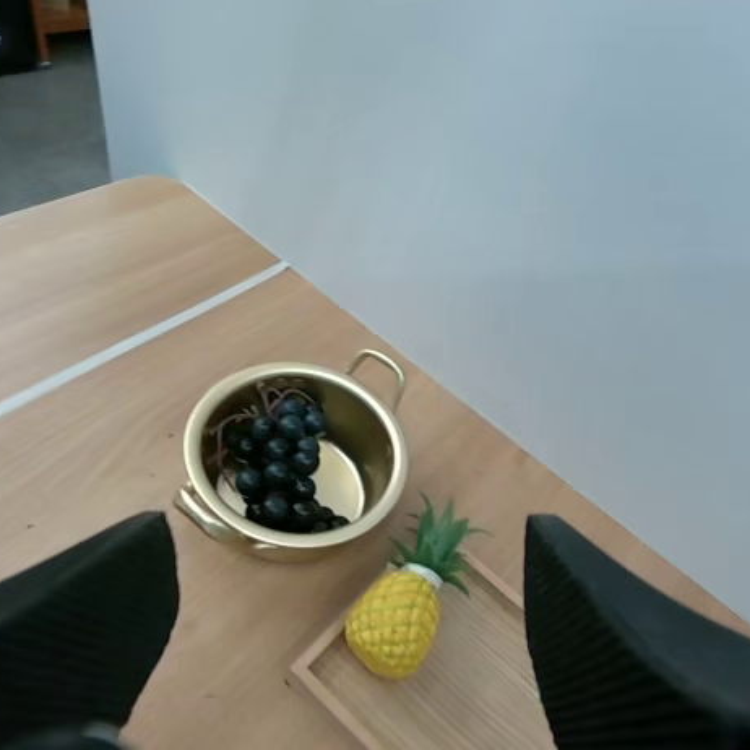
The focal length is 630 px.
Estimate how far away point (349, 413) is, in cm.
53.0
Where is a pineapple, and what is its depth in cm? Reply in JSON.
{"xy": [393, 624], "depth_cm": 40.3}
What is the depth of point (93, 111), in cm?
176.0
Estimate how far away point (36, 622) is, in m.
0.076
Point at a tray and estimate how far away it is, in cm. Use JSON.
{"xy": [473, 697], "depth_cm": 44.0}
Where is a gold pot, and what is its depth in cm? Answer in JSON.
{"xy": [361, 474], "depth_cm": 53.4}
